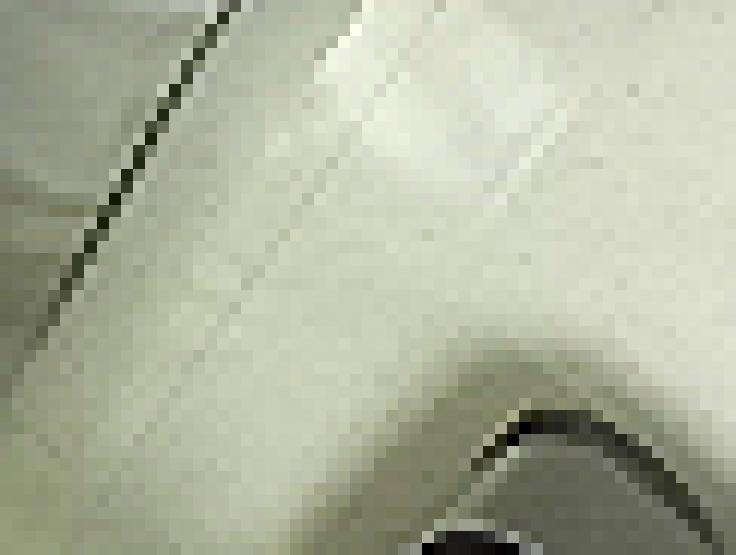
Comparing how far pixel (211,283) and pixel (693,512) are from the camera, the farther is pixel (211,283).
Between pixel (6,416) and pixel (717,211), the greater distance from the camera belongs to pixel (6,416).
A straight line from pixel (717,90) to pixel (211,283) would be 38.6 cm long.
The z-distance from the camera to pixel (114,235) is 91.1 cm.
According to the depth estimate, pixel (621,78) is 75.7 cm from the camera.
